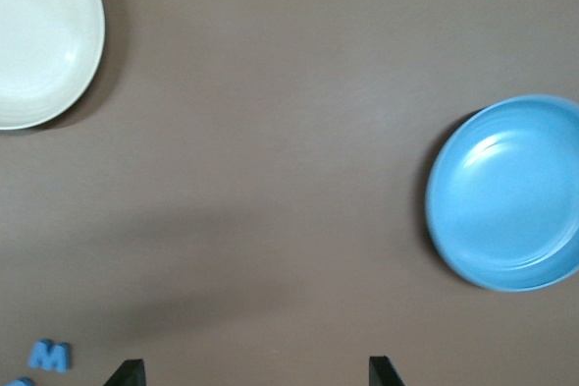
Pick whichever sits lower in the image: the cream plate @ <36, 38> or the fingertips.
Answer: the fingertips
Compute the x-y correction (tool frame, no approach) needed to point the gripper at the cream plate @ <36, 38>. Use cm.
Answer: 22.8 cm to the left, 21.6 cm up
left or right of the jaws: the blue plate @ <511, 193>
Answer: right
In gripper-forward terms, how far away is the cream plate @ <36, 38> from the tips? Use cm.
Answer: roughly 23.2 cm
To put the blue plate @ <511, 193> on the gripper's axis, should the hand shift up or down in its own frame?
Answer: up
